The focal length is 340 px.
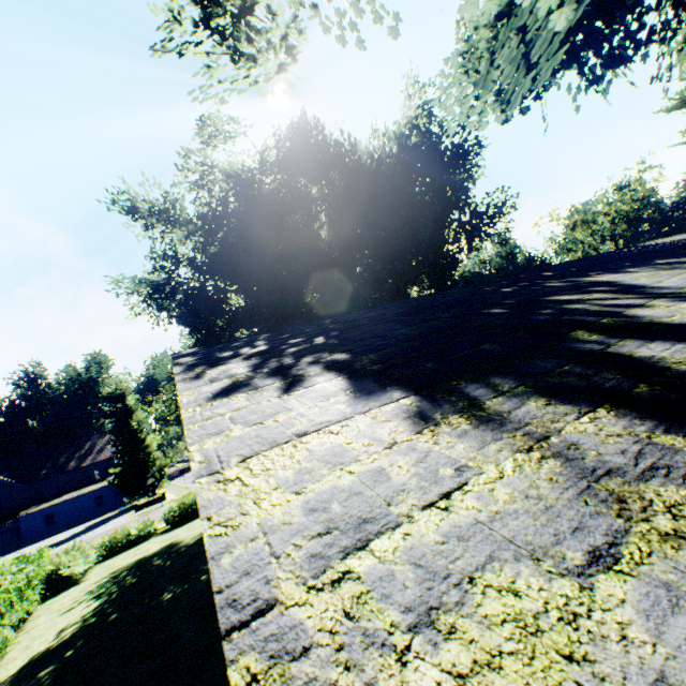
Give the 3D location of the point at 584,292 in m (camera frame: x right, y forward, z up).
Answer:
(2.87, 4.07, 0.60)

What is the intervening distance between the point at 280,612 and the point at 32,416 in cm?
8142

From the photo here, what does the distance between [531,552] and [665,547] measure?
0.25 meters

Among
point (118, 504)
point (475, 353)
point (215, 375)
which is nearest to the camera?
point (475, 353)

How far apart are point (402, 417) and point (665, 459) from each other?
0.85 meters

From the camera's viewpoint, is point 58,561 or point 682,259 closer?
point 682,259

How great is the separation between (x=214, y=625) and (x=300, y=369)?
9.18 m

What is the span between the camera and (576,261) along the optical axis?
34.3 feet

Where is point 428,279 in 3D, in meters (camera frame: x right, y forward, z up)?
(6.76, 27.22, 5.06)

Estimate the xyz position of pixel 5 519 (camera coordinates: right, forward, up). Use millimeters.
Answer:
(-41125, 41844, -21510)

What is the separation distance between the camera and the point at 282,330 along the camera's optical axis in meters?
6.45

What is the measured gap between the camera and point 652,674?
486mm

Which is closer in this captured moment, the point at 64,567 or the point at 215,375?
the point at 215,375

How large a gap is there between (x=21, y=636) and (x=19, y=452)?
5979 centimetres

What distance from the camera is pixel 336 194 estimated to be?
74.9 feet

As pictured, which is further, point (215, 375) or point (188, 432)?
point (215, 375)

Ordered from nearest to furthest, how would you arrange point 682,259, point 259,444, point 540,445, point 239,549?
point 239,549 → point 540,445 → point 259,444 → point 682,259

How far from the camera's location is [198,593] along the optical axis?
10.6 metres

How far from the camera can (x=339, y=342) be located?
152 inches

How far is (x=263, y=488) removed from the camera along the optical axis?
116cm

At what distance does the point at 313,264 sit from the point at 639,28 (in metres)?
16.3

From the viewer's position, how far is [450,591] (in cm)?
67

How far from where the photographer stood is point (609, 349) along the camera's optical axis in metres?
1.88
